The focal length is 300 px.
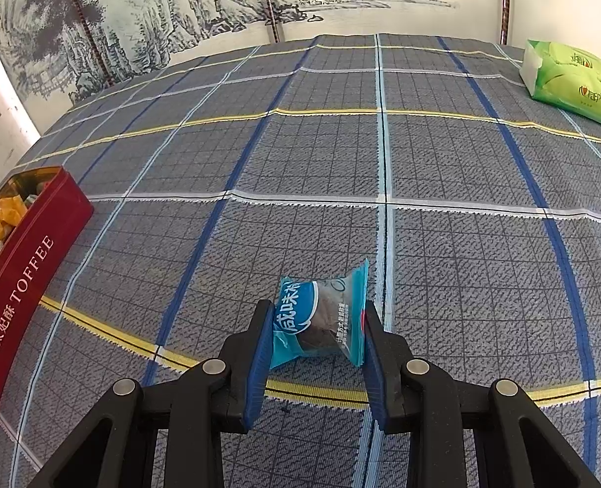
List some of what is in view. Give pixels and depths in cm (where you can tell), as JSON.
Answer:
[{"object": "dark filling", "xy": [320, 320], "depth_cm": 10.4}, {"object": "green soft tissue pack", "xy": [579, 86]}]

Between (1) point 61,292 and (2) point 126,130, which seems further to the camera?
(2) point 126,130

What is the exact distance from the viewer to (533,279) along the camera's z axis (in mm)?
120

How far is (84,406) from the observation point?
11.7 centimetres

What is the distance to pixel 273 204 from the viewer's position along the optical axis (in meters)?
0.184

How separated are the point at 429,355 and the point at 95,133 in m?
0.486

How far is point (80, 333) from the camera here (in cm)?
14.7

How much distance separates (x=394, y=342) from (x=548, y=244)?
11.8cm

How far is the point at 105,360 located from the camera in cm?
13.5

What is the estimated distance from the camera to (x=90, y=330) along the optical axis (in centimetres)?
14.8

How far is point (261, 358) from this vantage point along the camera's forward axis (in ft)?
0.292

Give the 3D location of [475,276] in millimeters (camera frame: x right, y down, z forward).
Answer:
(84, 17, 129)

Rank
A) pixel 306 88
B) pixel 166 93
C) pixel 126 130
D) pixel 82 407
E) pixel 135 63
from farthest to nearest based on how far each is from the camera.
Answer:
pixel 135 63 → pixel 166 93 → pixel 126 130 → pixel 306 88 → pixel 82 407

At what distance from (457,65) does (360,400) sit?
14.79 inches

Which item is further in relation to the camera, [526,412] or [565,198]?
[565,198]

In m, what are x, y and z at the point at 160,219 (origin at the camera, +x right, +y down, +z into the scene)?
(-0.098, -0.016, 0.196)

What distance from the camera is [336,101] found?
0.258 meters

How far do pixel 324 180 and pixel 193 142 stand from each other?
0.475 ft
